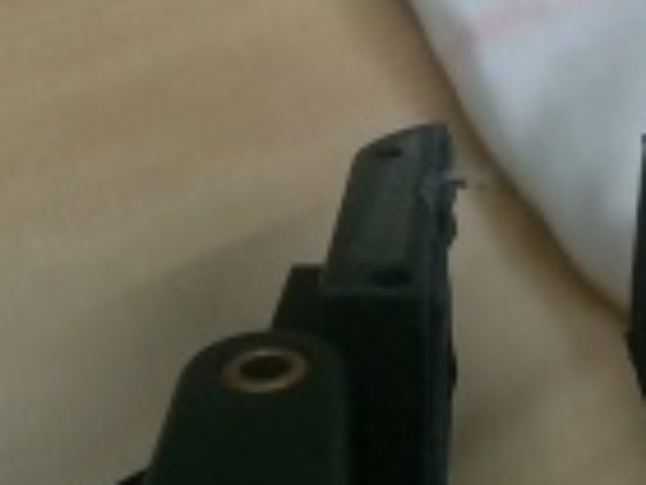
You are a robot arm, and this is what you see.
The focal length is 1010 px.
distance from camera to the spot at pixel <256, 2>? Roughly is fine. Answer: roughly 15cm
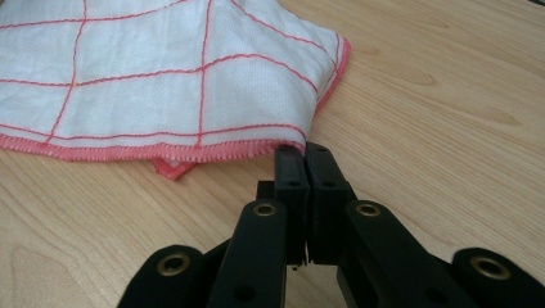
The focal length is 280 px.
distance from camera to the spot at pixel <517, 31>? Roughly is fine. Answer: roughly 21cm
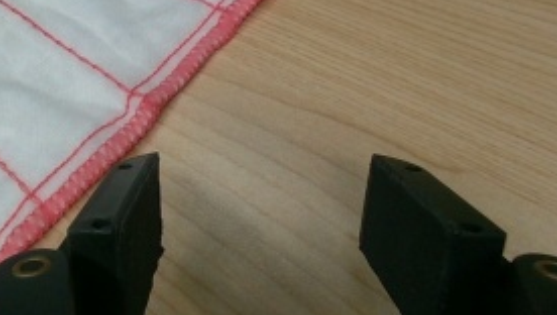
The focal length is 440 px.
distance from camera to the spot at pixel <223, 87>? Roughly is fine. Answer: roughly 14cm
